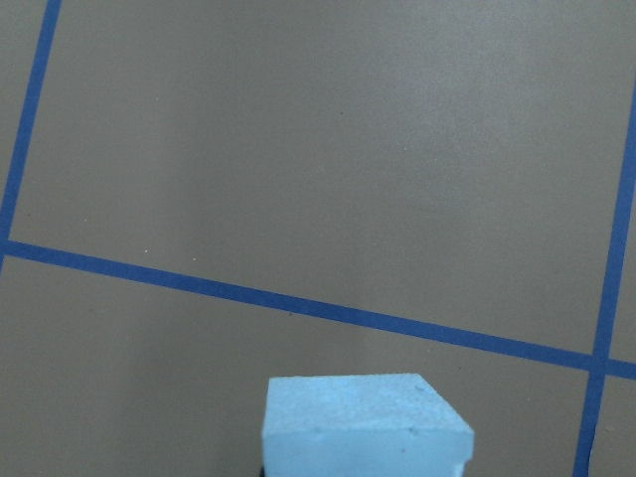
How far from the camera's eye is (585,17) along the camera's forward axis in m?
0.30

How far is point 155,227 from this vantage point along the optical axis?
30.1 cm

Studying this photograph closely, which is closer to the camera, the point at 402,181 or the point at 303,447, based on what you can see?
the point at 303,447

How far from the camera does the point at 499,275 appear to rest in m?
0.29

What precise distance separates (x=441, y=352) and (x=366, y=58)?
19.7cm

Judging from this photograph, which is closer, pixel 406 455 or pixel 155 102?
pixel 406 455

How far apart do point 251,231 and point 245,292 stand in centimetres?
4.0

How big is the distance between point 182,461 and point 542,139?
30.8 cm

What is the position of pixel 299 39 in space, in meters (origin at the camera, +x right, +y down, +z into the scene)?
(-0.012, -0.132, 0.307)

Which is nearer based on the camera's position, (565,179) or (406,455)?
(406,455)

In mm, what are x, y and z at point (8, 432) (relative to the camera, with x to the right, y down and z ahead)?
(-200, 127, 294)

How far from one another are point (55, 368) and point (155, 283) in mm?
85

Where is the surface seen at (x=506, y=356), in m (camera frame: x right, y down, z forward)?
(0.118, 0.075, 0.287)

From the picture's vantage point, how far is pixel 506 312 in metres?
0.29

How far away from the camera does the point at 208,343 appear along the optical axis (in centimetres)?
29.4

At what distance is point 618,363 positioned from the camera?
0.28m

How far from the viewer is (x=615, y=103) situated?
29.6 cm

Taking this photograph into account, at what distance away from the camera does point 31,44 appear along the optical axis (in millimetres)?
314

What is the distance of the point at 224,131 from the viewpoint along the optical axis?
0.998 ft

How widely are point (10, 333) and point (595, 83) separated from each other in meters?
0.41
